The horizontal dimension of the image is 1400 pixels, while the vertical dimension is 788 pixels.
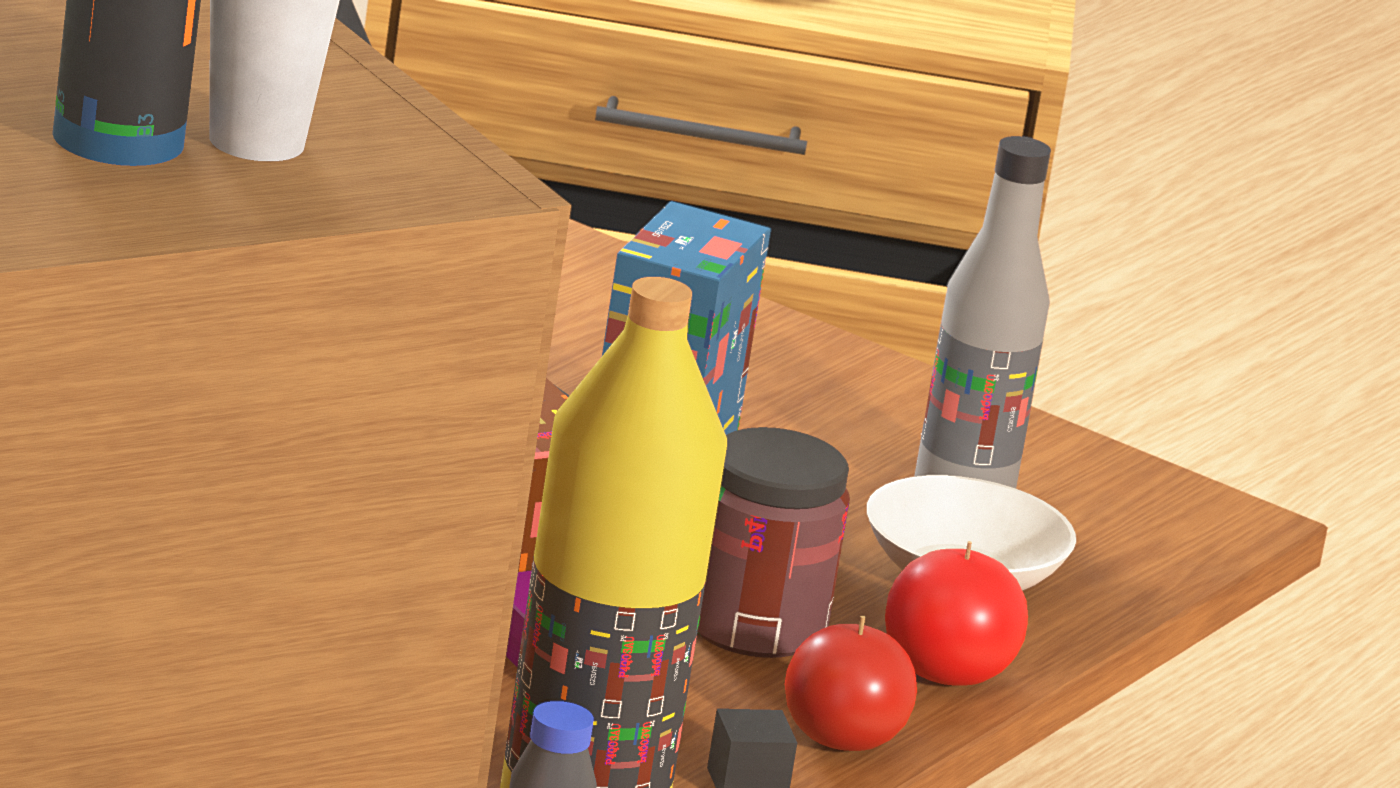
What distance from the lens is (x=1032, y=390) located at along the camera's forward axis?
3556 mm

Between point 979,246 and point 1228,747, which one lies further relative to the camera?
point 1228,747

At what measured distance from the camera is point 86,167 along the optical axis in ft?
9.420

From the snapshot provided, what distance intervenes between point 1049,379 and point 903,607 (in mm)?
2430

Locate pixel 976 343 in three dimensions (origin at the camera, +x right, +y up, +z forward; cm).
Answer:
(15.9, 2.9, 352.5)

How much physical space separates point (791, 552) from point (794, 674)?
0.096 m

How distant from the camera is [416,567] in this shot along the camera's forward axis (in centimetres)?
295.3

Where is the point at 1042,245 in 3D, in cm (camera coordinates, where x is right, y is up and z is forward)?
(33.9, 14.7, 606.9)

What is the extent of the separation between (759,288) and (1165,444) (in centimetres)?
217.1

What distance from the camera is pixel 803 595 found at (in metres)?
3.370

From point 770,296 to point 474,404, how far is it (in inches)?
64.75

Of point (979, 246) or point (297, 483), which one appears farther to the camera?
point (979, 246)

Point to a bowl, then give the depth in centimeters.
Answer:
[973,516], 355.1 centimeters

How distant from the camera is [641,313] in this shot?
3.039 metres

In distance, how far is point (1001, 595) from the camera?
3356 mm

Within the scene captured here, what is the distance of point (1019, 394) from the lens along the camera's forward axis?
11.626ft

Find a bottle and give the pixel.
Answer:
[624,547]

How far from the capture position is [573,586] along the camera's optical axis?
3.075m

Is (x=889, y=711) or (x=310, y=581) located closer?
(x=310, y=581)
